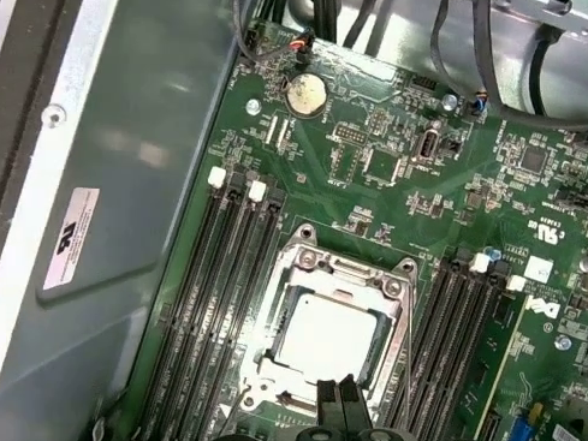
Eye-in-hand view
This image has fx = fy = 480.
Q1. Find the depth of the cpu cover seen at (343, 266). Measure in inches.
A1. I'd estimate 9.5 inches.

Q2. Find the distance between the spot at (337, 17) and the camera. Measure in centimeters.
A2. 26.1 centimeters from the camera.

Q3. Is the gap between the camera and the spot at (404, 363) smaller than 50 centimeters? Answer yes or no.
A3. Yes.

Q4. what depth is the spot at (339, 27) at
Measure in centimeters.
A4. Roughly 26.1 centimeters.

